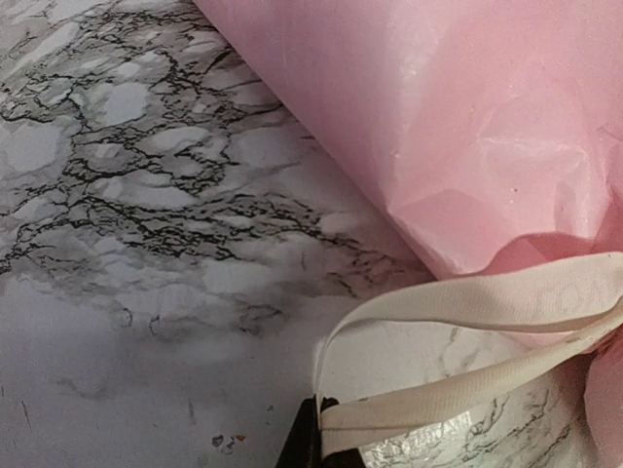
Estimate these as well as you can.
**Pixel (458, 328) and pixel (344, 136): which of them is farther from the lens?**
pixel (458, 328)

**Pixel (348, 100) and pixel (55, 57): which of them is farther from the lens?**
pixel (55, 57)

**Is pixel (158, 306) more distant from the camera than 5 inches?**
nope

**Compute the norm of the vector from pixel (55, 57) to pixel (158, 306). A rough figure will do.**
approx. 5 inches

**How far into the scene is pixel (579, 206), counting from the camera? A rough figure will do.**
approx. 4 inches

